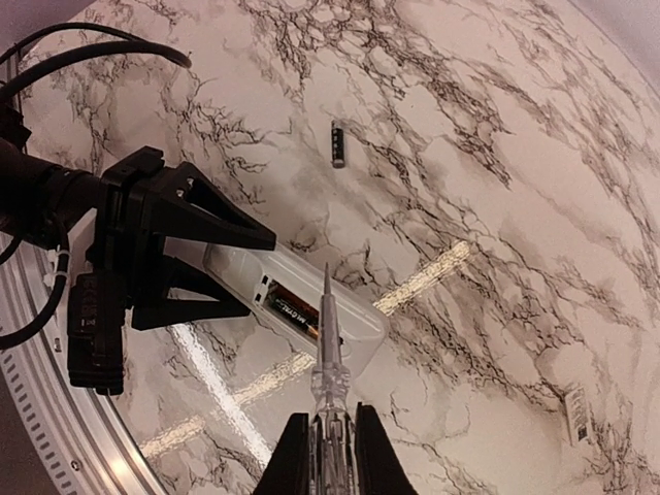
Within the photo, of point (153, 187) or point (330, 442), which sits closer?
point (330, 442)

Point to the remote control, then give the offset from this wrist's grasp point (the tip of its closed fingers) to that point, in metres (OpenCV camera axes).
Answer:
[356, 309], offset (0.016, -0.016, 0.099)

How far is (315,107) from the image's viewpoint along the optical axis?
0.296 meters

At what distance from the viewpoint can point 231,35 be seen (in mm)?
323

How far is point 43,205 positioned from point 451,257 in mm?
284

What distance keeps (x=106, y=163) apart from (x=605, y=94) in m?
0.544

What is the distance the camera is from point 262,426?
9.42 inches

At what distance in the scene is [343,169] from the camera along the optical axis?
0.923 feet

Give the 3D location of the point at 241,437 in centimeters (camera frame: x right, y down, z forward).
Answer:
(-6.1, 14.6, 23.8)

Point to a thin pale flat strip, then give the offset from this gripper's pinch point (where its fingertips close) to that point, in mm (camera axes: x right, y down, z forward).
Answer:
[575,413], offset (213, 91, 131)

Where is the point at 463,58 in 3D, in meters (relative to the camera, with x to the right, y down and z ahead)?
(0.142, -0.188, 0.305)

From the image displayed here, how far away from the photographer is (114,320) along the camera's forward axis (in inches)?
4.97

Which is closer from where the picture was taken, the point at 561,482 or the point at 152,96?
the point at 561,482

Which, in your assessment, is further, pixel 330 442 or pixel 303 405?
pixel 303 405

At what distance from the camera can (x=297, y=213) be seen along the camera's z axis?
275 mm

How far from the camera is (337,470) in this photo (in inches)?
2.98

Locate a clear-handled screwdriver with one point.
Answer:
[330,351]

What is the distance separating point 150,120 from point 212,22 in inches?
5.41

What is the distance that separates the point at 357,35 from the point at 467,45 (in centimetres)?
11.6

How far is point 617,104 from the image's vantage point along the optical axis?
0.954ft
